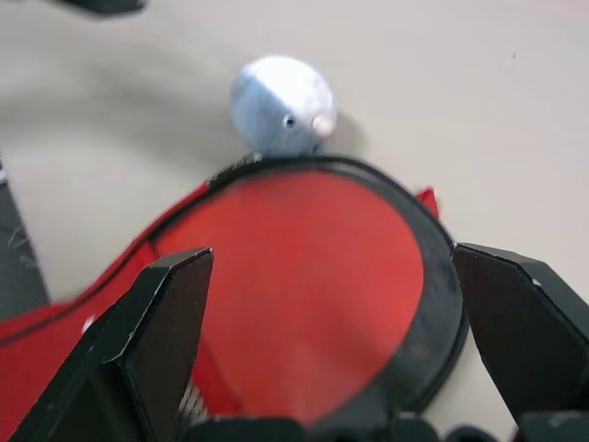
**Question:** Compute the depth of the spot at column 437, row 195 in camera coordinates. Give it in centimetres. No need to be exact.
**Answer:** About 24 cm

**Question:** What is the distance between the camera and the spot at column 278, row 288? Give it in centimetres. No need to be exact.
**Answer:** About 20 cm

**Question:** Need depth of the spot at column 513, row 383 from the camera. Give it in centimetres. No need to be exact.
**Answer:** About 7 cm

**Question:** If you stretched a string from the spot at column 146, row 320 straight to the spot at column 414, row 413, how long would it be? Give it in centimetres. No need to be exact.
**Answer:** About 16 cm

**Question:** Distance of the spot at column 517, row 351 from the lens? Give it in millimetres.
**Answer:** About 74 mm

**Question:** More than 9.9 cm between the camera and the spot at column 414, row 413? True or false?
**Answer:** True

